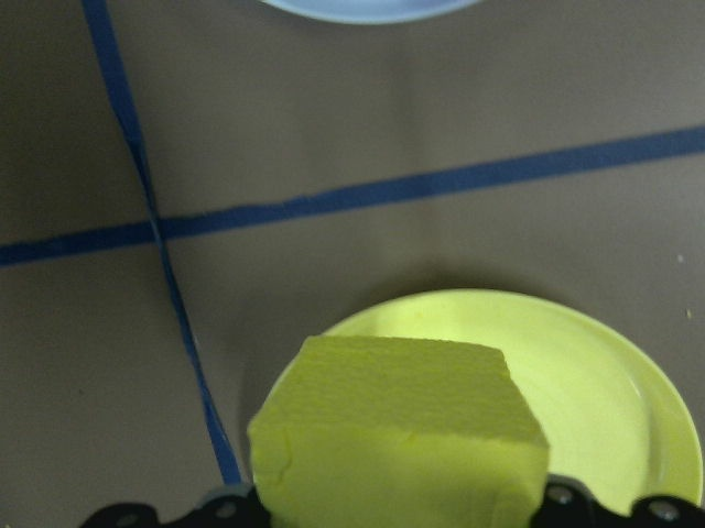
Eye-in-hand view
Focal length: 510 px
distance from camera to the yellow block at (397, 433)? Answer in a sentence. Not visible? Then just say "not visible". Answer: The z-distance from the camera to the yellow block at (397, 433) is 4.5 in.
